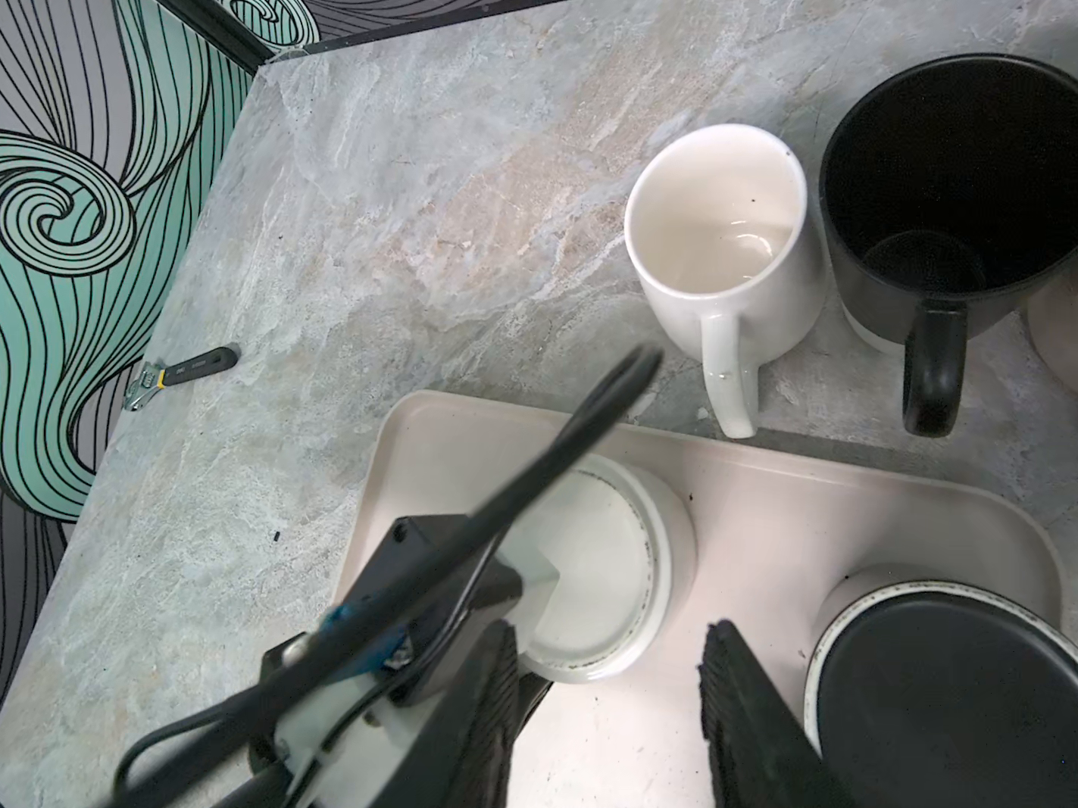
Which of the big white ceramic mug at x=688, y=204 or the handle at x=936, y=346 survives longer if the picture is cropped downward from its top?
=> the handle
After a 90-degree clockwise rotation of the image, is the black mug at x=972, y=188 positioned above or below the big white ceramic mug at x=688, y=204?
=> below
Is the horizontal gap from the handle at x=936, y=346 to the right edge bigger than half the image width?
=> no
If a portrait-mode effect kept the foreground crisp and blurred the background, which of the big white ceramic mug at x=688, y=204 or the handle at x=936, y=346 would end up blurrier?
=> the big white ceramic mug
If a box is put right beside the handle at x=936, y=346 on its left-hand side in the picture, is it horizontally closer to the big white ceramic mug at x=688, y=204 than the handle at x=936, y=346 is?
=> yes
